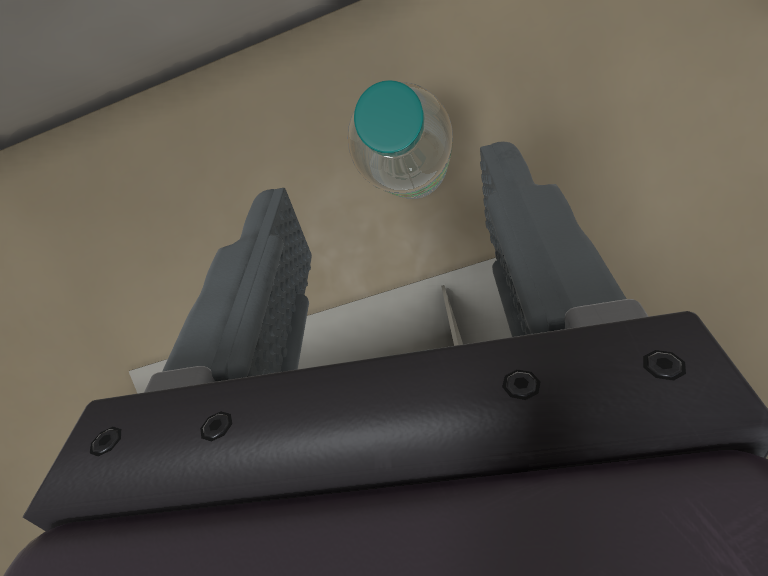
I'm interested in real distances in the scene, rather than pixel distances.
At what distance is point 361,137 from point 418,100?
30 millimetres

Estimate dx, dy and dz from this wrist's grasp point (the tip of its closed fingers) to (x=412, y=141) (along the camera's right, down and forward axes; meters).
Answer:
(0.011, -0.039, 0.059)

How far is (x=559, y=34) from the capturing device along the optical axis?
387 millimetres

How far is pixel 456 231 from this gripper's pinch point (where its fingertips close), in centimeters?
28.1

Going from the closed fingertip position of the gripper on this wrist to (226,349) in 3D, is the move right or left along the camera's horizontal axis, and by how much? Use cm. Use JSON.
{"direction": "left", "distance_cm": 3.4}

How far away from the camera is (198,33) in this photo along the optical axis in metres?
0.390

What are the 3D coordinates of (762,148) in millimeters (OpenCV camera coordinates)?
(314, -116, 384)

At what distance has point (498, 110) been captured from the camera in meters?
0.402

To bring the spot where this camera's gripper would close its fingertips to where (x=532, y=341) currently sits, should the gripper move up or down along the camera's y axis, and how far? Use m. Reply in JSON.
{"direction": "down", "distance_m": 0.035}

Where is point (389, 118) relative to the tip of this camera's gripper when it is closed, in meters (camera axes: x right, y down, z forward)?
(0.001, -0.050, 0.058)

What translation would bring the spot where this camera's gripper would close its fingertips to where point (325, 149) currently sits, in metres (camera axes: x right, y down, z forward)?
(-0.055, -0.100, 0.274)

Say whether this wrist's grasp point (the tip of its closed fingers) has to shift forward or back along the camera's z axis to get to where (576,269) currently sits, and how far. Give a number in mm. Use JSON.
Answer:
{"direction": "back", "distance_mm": 63}

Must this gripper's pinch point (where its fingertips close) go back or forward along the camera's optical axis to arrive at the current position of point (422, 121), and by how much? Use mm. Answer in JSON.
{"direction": "forward", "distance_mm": 57}

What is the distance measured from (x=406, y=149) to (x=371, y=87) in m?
0.031

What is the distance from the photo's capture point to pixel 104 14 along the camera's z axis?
326mm

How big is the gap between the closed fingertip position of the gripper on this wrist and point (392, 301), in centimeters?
28.9

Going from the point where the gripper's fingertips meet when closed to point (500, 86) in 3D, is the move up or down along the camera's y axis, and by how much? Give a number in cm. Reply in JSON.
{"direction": "up", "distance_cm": 14.7}

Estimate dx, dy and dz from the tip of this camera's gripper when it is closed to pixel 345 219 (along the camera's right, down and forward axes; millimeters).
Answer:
(-38, -37, 282)

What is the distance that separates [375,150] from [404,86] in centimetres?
3.0

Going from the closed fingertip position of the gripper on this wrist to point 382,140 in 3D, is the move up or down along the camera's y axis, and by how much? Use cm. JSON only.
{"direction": "up", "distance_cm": 4.0}
